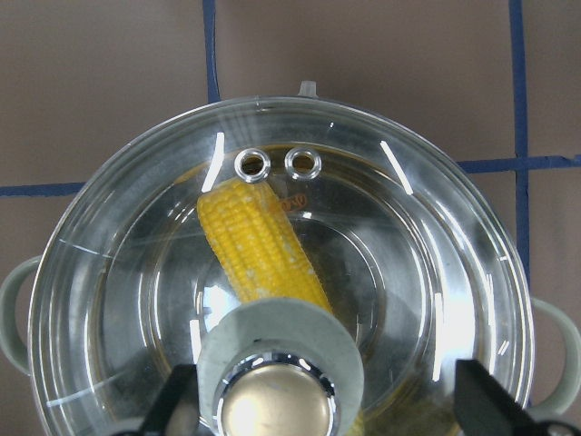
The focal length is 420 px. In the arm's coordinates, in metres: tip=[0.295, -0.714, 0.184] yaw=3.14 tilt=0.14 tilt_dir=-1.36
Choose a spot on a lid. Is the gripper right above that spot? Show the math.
Lid: pixel (247, 200)
Going straight down, the gripper lands at: (323, 370)
Offset right in the picture ≈ -0.039 m
Offset up in the picture ≈ 0.071 m
Picture right, in the arm's axes = (cos(yaw), sin(yaw)) = (cos(3.14), sin(3.14)) = (-1.000, 0.002)
Picture up, in the arm's axes = (-sin(yaw), cos(yaw)) = (-0.002, -1.000)
Move = offset right · picture right + offset up · picture up = -0.039 · (-1.000, 0.002) + 0.071 · (-0.002, -1.000) = (0.039, -0.071) m
Target = tip + move = (0.295, -0.714) + (0.039, -0.071) = (0.334, -0.785) m
Distance to move = √(0.039² + (-0.071)²) = 0.081 m
Lined up (within 0.02 m)? 0.081 ≥ 0.02, so no
